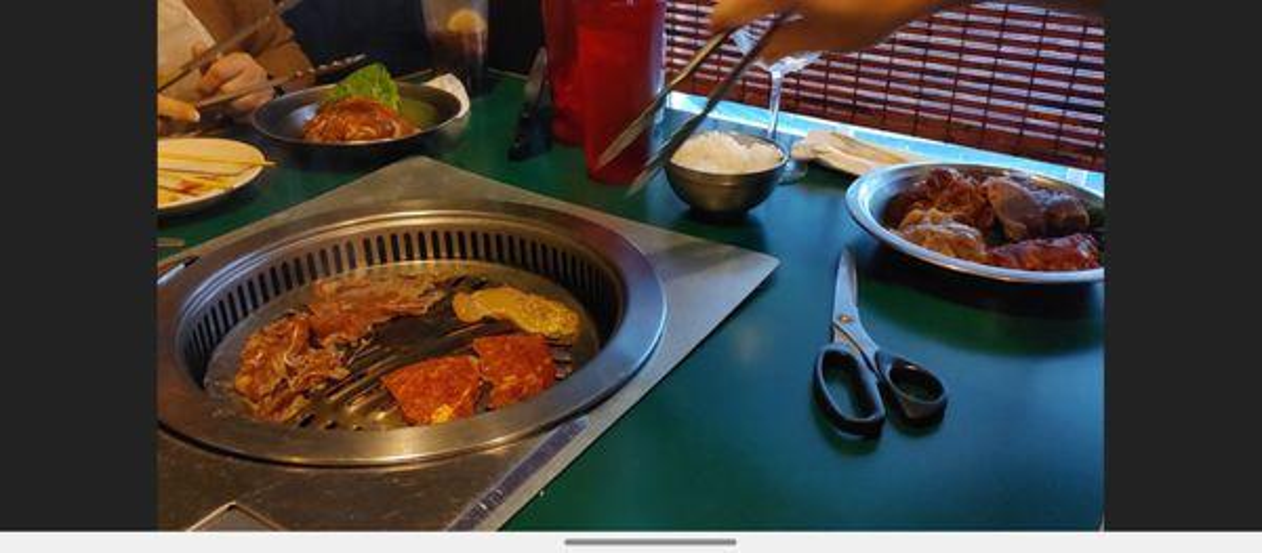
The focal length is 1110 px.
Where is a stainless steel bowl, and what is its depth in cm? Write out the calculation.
Pixel: (907, 175)
Endpoints: (846, 194), (1103, 270)
Apparent size = √((1103 − 846)² + (270 − 194)²) = 268 px
True size ≈ 21.4 cm
Depth = focal length × true size / apparent size = 1110 × 21.4 / 268 = 88.6 cm
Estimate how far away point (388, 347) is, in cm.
79.0
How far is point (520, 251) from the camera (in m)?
0.89
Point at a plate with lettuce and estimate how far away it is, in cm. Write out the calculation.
Pixel: (360, 114)
Endpoints: (251, 118), (459, 108)
Apparent size = √((459 − 251)² + (118 − 108)²) = 208 px
True size ≈ 20.3 cm
Depth = focal length × true size / apparent size = 1110 × 20.3 / 208 = 108.3 cm
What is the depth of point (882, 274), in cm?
81.4
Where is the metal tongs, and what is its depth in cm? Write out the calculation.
Pixel: (693, 120)
Endpoints: (596, 167), (787, 11)
Apparent size = √((787 − 596)² + (167 − 11)²) = 247 px
True size ≈ 17.6 cm
Depth = focal length × true size / apparent size = 1110 × 17.6 / 247 = 79.1 cm
